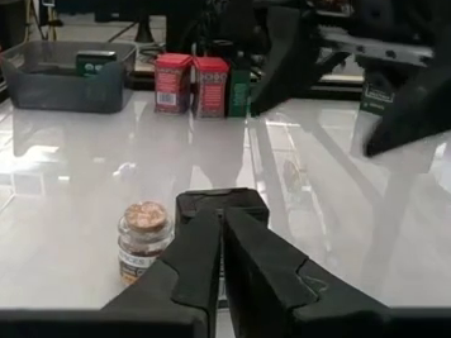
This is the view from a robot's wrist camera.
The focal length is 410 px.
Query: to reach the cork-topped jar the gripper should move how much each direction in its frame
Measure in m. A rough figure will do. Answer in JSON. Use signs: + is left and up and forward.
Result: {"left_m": 0.04, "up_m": -0.09, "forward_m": 0.15}
